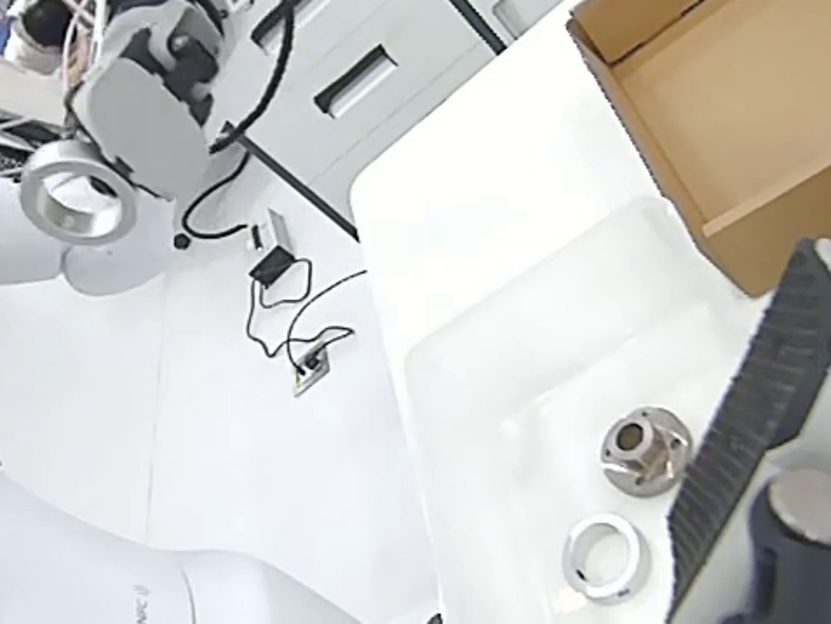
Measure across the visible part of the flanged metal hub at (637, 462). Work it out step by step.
True size ≈ 5.5 cm
Endpoints: (619, 491), (670, 414)
Size in the image = sqrt((670 - 619)^2 + (491 - 414)^2) = 92 px
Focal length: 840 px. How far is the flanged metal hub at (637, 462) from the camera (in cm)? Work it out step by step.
Depth = focal length * true size / size in the image = 840 * 5.5 / 92 = 50.2 cm
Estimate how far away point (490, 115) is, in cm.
85.7
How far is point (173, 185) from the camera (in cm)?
36.3
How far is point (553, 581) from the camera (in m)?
0.507
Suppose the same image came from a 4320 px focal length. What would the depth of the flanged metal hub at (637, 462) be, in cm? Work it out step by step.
Depth = focal length * true size / size in the image = 4320 * 5.5 / 92 = 258.3 cm
